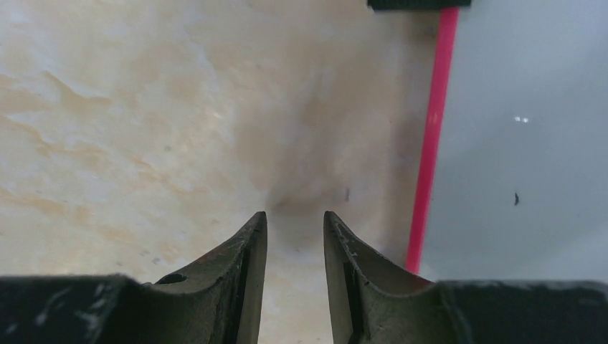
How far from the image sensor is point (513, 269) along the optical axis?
17.0 cm

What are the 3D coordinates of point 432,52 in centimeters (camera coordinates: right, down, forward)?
(5.7, -5.4, 13.8)

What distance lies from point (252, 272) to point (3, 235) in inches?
5.69

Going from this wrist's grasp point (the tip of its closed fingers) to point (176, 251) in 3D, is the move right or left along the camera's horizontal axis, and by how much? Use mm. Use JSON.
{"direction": "left", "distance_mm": 63}

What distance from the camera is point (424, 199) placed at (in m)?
0.15

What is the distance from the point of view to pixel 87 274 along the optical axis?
0.16 m

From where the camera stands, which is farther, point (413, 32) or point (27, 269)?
point (27, 269)

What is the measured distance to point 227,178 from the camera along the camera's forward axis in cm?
15.0

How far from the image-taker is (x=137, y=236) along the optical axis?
0.514 feet

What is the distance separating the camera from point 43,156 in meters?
0.14

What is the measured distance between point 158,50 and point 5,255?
13.2 cm

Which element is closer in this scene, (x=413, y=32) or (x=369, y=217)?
(x=413, y=32)

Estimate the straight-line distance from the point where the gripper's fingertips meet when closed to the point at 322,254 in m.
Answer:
0.03

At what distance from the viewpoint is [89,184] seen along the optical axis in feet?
0.48

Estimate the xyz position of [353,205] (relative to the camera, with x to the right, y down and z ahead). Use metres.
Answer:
(0.025, 0.016, 0.158)

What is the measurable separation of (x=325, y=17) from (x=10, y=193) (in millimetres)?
168

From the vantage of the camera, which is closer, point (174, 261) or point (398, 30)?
point (398, 30)

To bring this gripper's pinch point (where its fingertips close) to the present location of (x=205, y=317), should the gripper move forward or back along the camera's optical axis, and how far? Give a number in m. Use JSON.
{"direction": "back", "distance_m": 0.098}

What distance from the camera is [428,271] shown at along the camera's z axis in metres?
0.18

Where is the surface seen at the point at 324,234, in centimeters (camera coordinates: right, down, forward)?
(0.9, 2.6, 13.5)

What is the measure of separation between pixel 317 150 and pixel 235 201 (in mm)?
48

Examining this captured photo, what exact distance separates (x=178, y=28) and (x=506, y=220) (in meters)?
0.18

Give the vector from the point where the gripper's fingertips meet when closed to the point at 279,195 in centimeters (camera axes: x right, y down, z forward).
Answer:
(-0.8, -1.0, 0.5)

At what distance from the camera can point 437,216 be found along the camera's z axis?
16.5cm

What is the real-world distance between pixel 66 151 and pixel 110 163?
0.02 meters
